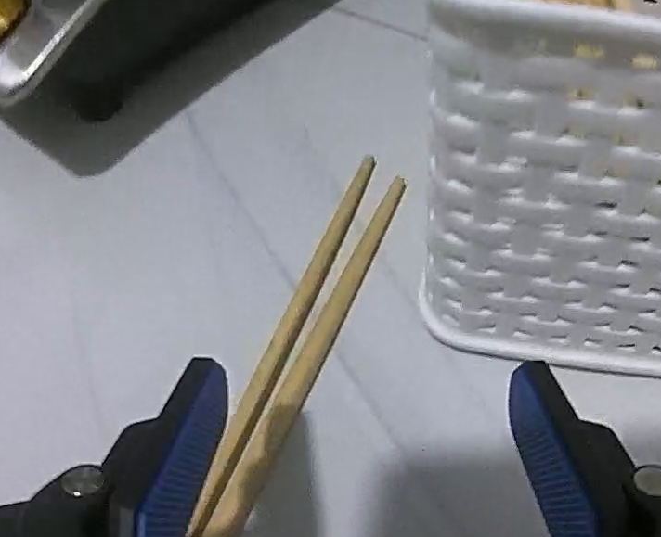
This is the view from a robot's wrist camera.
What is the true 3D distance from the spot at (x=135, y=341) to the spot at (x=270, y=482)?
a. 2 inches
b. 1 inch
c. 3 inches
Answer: c
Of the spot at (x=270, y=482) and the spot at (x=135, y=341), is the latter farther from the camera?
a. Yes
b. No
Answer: a
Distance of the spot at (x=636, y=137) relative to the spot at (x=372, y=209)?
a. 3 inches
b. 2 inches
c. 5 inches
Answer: c
